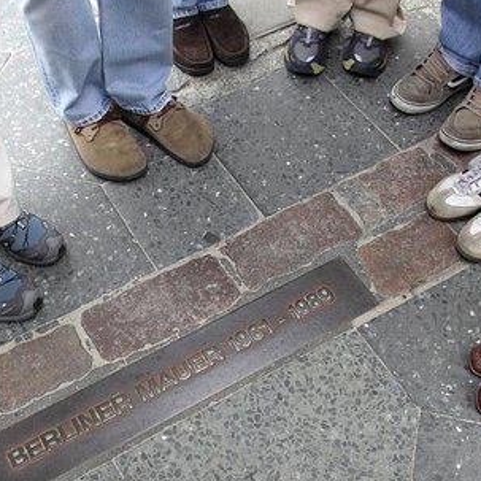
Prompt: Longest side of the brick paving stone near (161, 308) — how long, in feet? No need to be exact.
Response: 1

Prompt: If I'm looking through this camera, how far away is the bronze plaque in pavement, in feet? No need to be exact.
Response: 5

Prompt: How far is the brick paving stone near (161, 308) from me, looking through this camera, in feet? No need to be exact.
Response: 5

